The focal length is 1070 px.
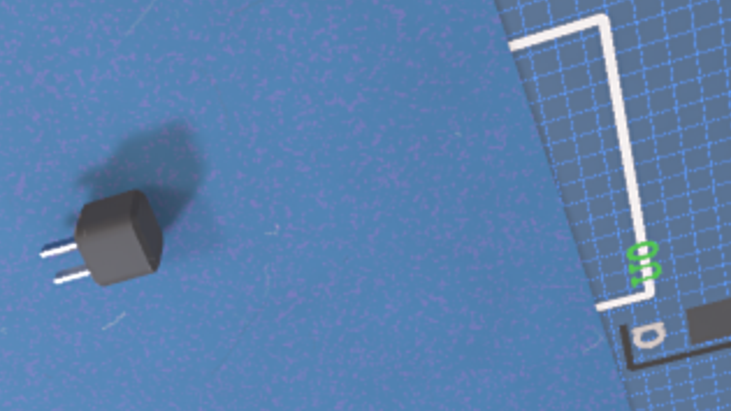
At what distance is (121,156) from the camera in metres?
0.401

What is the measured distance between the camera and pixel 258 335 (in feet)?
1.461

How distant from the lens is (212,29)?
1.246ft

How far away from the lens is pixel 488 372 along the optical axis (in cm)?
46.3

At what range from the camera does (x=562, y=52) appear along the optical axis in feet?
1.299

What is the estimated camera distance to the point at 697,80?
1.329 ft

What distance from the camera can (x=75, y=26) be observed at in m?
0.375

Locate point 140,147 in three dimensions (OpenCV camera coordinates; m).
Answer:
(-0.085, -0.022, 0.400)

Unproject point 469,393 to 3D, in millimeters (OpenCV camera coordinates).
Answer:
(45, 82, 468)

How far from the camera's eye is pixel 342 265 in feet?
1.416
